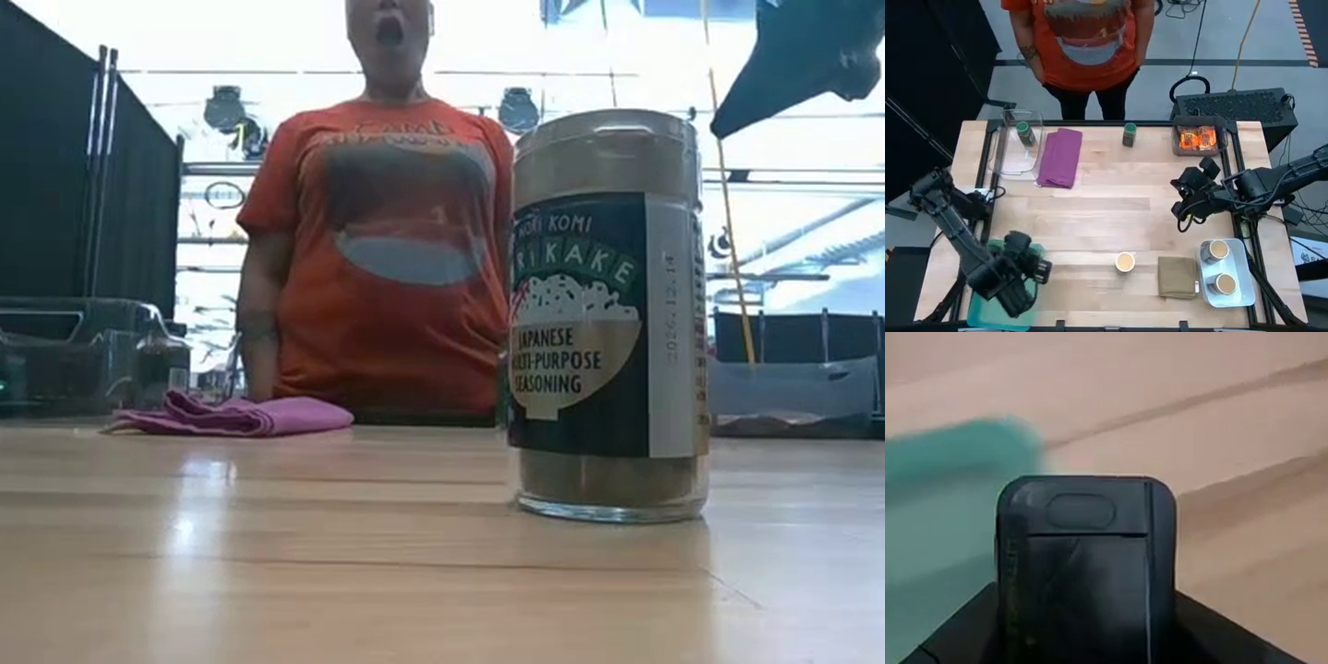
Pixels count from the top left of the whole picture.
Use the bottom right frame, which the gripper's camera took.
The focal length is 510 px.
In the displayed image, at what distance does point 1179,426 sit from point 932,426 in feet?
0.43

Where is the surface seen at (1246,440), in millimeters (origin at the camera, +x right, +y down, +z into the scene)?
(74, -31, 293)

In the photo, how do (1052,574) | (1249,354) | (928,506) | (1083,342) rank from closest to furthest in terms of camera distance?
(1052,574)
(928,506)
(1083,342)
(1249,354)

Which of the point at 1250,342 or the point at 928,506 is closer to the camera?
the point at 928,506

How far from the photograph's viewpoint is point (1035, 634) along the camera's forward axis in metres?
0.08

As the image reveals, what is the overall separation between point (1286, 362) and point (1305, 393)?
20 millimetres

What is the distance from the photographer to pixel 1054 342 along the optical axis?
0.874 ft

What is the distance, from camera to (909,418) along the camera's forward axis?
0.811ft

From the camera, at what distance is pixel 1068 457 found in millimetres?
268

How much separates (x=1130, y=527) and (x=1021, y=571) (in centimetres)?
2.0

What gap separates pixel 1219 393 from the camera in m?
0.29

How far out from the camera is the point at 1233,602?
11.49 inches

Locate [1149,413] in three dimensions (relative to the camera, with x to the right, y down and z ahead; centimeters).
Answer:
(2.1, -4.5, 27.9)

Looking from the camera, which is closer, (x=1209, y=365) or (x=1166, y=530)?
(x=1166, y=530)

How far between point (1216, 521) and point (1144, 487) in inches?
8.18

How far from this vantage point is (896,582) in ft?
0.79

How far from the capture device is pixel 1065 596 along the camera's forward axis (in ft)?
0.27
